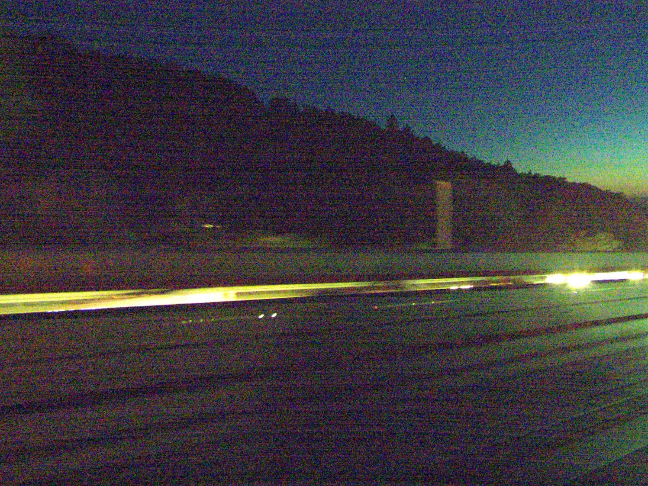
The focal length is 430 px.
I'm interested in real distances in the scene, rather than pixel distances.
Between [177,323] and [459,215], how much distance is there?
2309 inches

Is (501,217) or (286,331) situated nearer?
(286,331)

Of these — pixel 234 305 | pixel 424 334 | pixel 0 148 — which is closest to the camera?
pixel 234 305

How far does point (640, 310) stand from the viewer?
4.65 meters

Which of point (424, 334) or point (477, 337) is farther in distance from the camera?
point (477, 337)

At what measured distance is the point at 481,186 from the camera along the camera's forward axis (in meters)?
56.3

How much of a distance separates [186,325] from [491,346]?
7.90 ft

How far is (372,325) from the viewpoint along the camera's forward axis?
9.31 feet

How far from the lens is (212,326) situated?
2.28 metres

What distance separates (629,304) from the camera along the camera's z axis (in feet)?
14.8

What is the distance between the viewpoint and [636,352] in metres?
5.62

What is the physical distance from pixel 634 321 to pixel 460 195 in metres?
60.7

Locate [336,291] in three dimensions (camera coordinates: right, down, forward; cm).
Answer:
(8, 32, 289)

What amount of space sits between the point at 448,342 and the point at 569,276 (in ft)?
6.03

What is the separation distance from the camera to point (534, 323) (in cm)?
375

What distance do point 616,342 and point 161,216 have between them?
77.6m

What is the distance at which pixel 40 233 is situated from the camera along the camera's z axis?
70853 mm

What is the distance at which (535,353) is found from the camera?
3798 millimetres

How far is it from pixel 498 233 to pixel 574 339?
56531 mm

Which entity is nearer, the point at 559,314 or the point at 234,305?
the point at 234,305

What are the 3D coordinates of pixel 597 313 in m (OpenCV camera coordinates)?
(2.72, 0.67, 4.16)

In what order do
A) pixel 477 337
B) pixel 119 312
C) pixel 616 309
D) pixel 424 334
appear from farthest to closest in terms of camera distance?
pixel 616 309 > pixel 477 337 > pixel 424 334 > pixel 119 312

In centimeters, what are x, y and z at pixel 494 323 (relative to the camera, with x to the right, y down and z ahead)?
(140, 63, 345)
